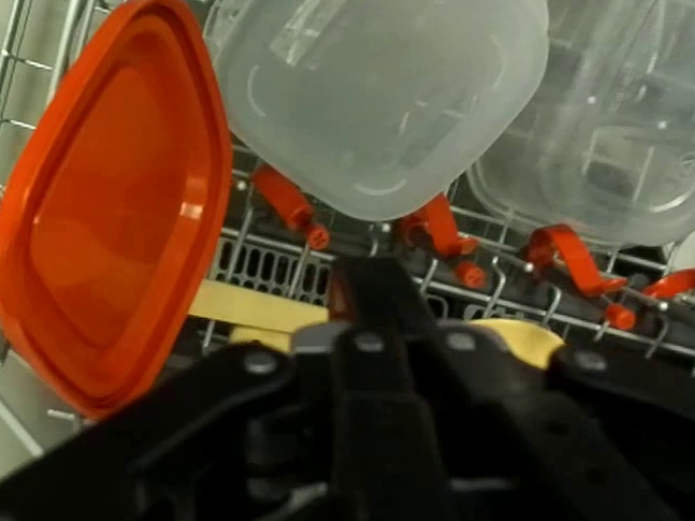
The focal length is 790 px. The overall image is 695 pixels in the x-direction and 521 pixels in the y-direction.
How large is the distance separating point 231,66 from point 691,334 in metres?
0.362

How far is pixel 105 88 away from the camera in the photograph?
294 mm

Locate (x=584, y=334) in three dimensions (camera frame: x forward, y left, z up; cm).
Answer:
(54.2, -15.1, -4.8)

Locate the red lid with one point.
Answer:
(121,199)

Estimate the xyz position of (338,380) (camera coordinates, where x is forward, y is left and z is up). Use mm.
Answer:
(117, 2, -18)

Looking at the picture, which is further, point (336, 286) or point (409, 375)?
point (336, 286)

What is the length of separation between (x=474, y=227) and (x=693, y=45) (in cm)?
15.3

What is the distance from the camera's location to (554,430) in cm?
10.2

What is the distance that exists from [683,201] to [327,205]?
7.95 inches

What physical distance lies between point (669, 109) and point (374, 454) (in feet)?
1.358

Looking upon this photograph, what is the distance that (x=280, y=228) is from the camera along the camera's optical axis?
466 millimetres

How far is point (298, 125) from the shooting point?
402mm

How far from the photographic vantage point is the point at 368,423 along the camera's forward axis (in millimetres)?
101

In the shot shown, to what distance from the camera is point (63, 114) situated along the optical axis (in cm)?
26.0

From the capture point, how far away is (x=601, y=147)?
459 mm

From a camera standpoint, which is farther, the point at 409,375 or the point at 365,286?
the point at 365,286

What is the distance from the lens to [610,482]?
94 mm

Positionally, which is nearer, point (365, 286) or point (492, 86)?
point (365, 286)
